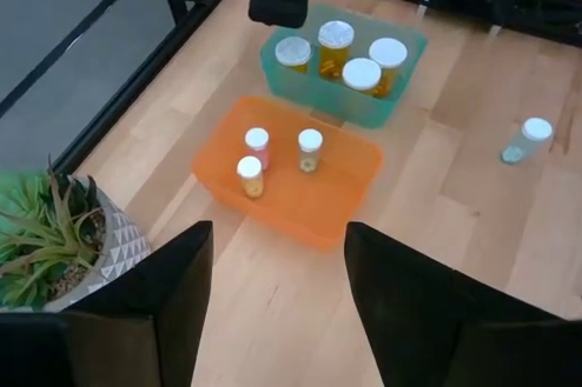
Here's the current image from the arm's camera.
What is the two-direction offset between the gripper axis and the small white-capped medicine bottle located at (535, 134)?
304 mm right, 39 mm down
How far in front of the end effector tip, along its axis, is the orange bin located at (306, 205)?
329 mm
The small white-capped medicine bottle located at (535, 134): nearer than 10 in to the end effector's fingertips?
no
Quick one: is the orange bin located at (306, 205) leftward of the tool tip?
no
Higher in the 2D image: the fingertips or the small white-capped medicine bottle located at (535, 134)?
the small white-capped medicine bottle located at (535, 134)
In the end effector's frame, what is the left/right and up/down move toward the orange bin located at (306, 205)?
65 mm right, 133 mm down
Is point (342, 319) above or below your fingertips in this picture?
below
